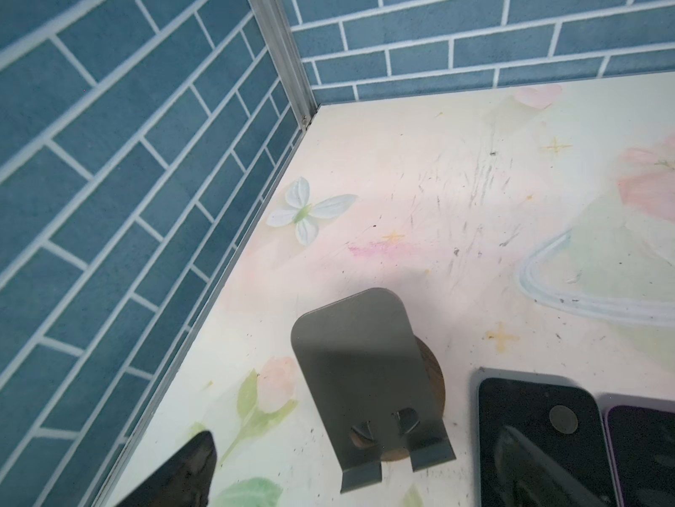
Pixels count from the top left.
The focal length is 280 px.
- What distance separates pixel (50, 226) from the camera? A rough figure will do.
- Maybe 252 millimeters.
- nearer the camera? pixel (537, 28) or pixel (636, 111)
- Looks like pixel (636, 111).
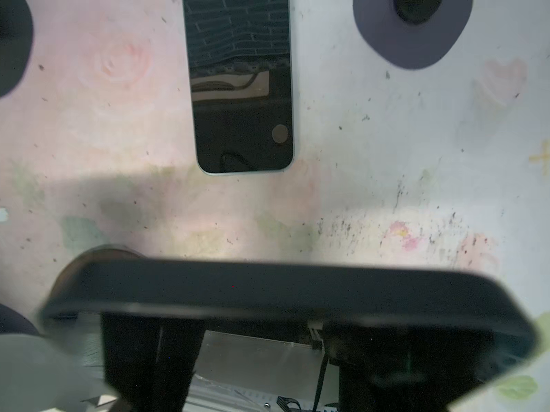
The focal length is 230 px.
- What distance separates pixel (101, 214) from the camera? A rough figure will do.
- Maybe 174 millimeters.
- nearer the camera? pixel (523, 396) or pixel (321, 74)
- Looks like pixel (321, 74).
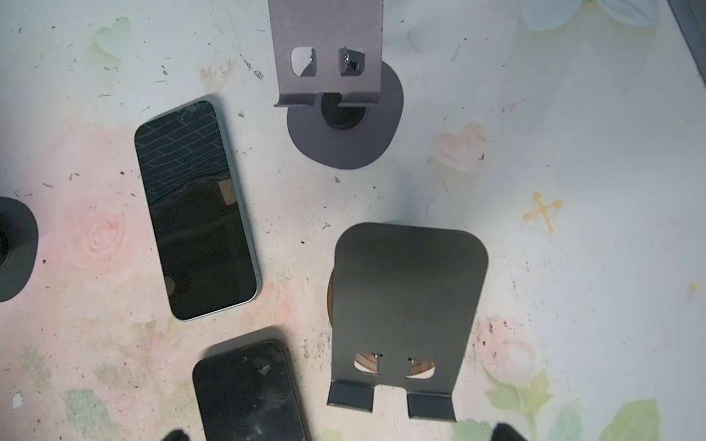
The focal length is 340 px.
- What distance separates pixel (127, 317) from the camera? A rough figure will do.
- Maybe 256 millimeters.
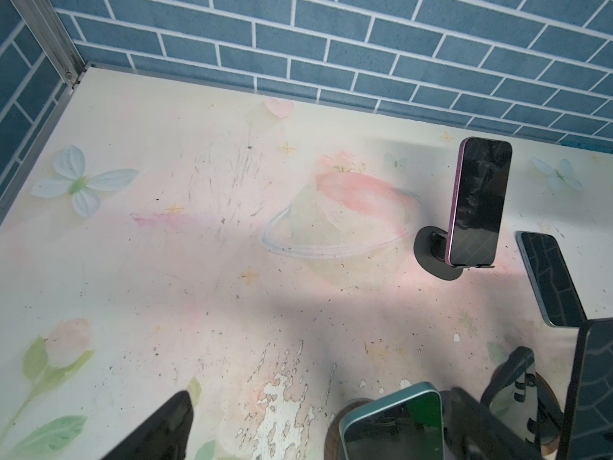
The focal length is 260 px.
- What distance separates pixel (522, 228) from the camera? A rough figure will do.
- Maybe 440 millimeters.
